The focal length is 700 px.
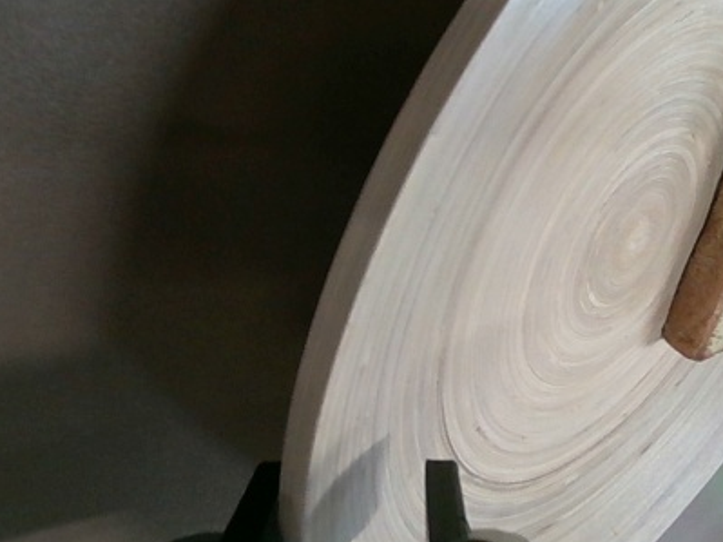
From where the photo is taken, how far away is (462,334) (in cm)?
17.4

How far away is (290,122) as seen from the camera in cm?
13.8

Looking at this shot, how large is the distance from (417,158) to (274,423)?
9.8 centimetres

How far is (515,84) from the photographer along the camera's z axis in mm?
121

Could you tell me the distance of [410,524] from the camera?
178 mm

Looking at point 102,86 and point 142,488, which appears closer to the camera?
point 102,86

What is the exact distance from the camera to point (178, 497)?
0.563ft

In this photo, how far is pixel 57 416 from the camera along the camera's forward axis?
139mm

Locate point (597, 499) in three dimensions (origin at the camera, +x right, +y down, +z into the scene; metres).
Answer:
(0.093, 0.090, 0.275)

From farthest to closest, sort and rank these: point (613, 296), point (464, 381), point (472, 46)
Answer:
1. point (613, 296)
2. point (464, 381)
3. point (472, 46)

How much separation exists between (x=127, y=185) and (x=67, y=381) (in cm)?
4.1

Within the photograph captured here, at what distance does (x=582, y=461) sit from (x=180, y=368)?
0.17 meters

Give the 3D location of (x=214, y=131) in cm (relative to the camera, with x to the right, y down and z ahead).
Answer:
(-2.7, -2.6, 12.9)

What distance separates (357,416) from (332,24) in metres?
0.07

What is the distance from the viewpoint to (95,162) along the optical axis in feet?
0.39

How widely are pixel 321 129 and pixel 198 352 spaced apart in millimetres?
54

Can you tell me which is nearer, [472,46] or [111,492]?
[472,46]

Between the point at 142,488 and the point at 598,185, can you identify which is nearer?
the point at 142,488

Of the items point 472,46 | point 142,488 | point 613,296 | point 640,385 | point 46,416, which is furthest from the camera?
point 640,385

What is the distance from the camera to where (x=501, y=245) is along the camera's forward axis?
6.64 inches

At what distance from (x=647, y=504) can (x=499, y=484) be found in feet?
0.36

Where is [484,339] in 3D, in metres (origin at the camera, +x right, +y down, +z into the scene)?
(0.033, 0.018, 0.185)

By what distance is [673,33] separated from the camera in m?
0.17
